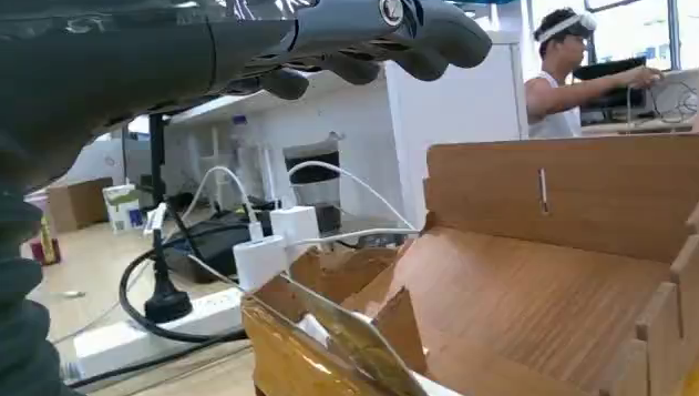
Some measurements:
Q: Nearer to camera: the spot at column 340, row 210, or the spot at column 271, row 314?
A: the spot at column 271, row 314
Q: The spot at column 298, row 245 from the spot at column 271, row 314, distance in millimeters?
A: about 173 millimeters
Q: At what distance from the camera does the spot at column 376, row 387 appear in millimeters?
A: about 169 millimeters
